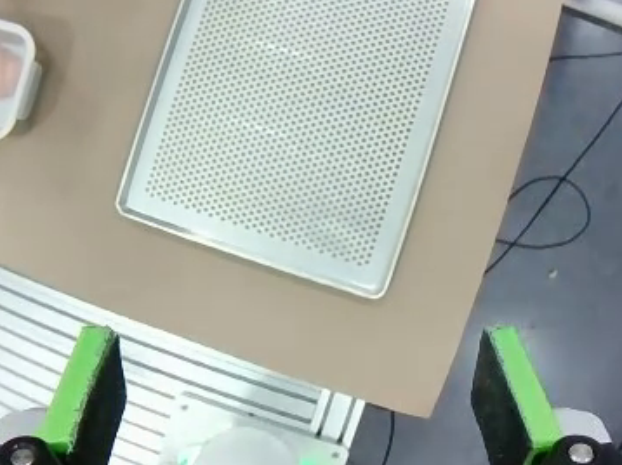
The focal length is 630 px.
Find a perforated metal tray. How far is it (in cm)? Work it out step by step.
Pixel: (304, 80)
Edges: (170, 39), (438, 124)
Span in the image = sqrt((438 - 170)**2 + (124 - 39)**2) = 281 px
Actual span ~ 30.7 cm
Distance = focal length * actual span / span in the image = 630 * 30.7 / 281 = 68.8 cm
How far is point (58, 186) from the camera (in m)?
0.692
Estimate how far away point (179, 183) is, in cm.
67.8
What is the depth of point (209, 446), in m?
0.747
